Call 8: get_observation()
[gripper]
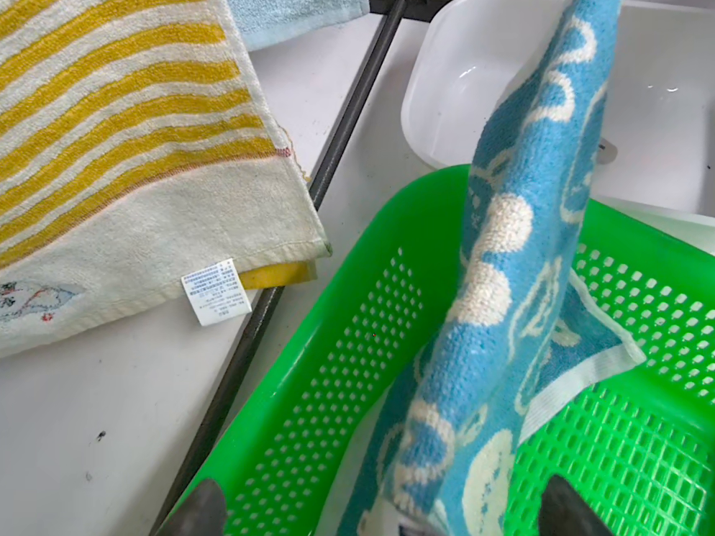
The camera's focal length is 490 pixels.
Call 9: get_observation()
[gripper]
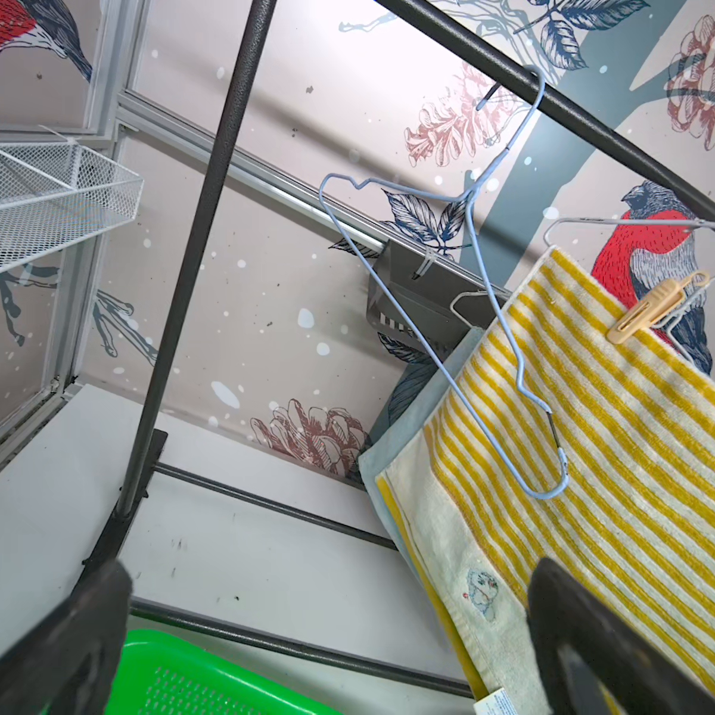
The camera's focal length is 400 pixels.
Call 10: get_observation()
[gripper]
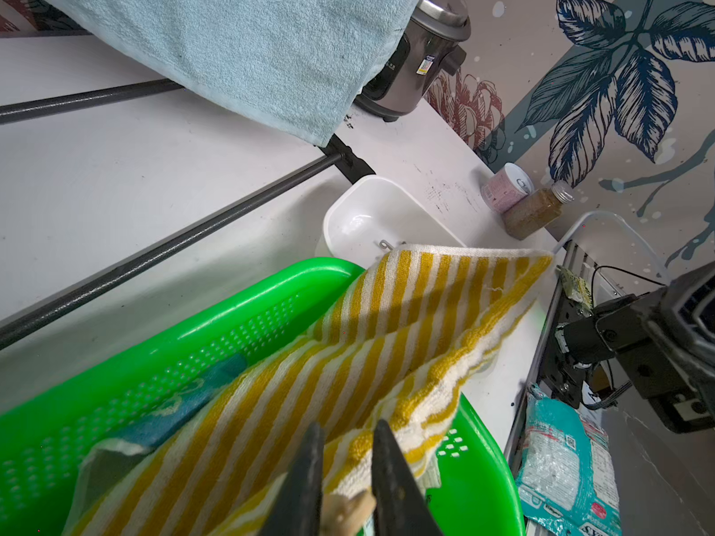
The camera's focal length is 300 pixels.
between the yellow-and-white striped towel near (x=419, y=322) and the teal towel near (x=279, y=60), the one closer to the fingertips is the yellow-and-white striped towel.
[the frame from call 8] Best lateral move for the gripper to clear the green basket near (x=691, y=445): left.
